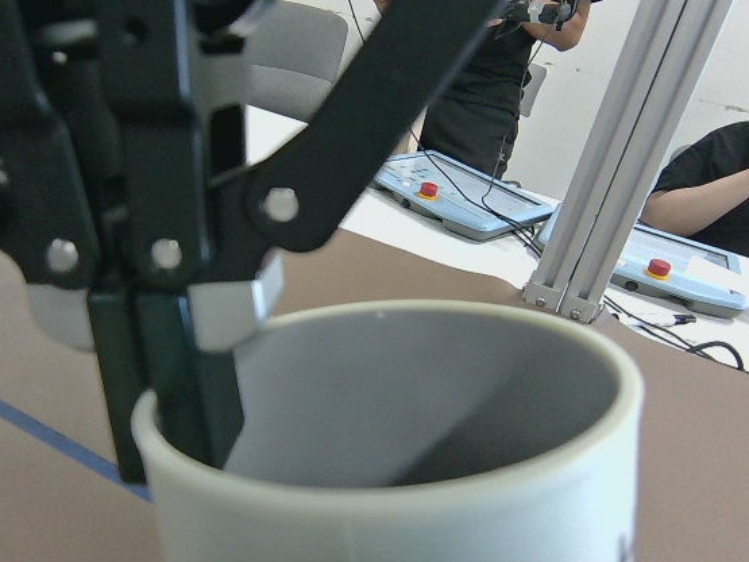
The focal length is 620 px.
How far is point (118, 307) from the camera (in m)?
0.11
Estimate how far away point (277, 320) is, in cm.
14.3
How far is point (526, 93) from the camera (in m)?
1.69
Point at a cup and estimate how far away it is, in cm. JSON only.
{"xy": [432, 447], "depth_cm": 14.9}
